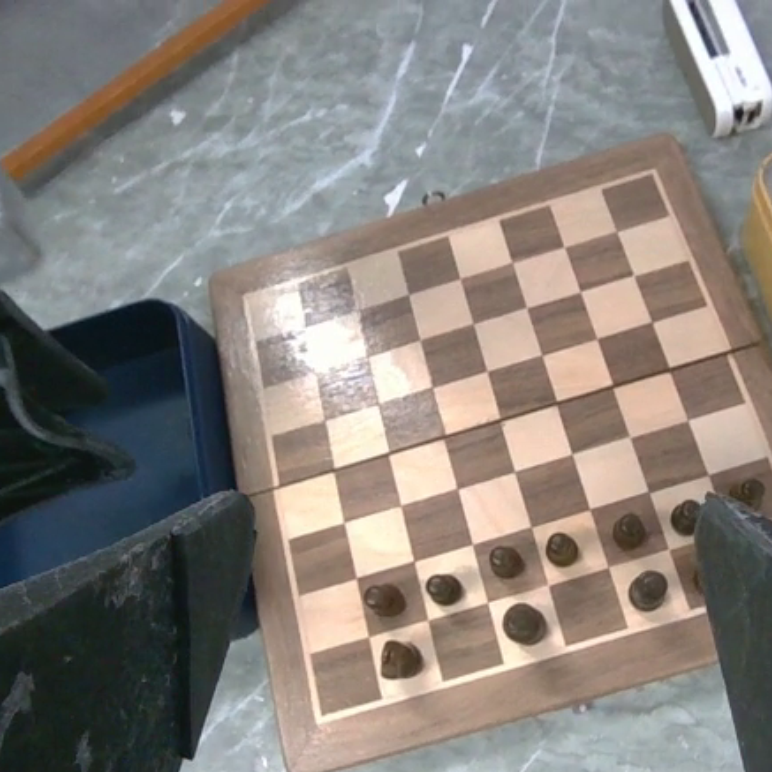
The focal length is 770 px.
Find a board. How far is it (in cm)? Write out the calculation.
Position in the image: (502, 387)
Edge pixels: (433, 203), (583, 702)
Apparent size = √((583 − 433)² + (702 − 203)²) = 521 px
Physical size ≈ 28.7 cm
Distance from the camera = focal length × physical size ÷ apparent size = 770 × 28.7 ÷ 521 = 42.4 cm
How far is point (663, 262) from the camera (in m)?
0.422
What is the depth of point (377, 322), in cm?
43.3
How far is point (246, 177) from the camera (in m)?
0.508
